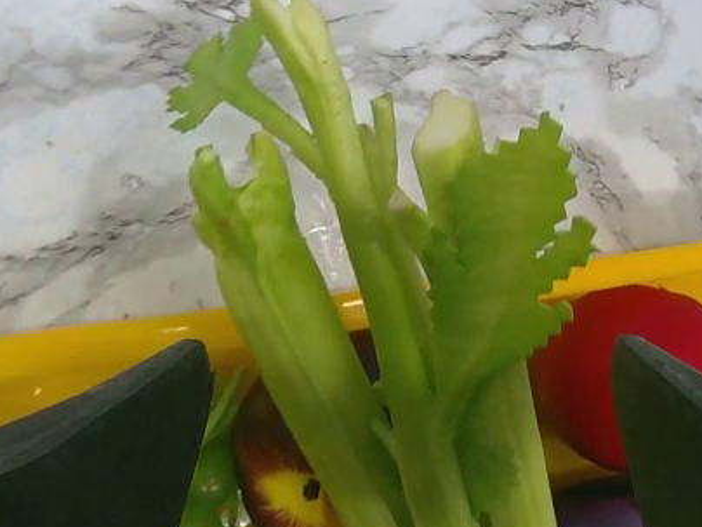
> what is distance of point (662, 65) to the camera
A. 27.9 in B. 13.3 in
B.
> Which sits in front relative to the camera, point (690, 220) or point (360, 84)?
A. point (360, 84) B. point (690, 220)
A.
> distance from camera to point (171, 65)?
A. 20.0 in B. 5.0 in C. 2.5 in D. 10.0 in
D.
> What's the camera's distance to point (661, 199)?
A. 13.1 in B. 20.8 in C. 8.3 in
A.
> Point (310, 100) and point (134, 296): which of them is farther from the lens?
A. point (134, 296) B. point (310, 100)
A.
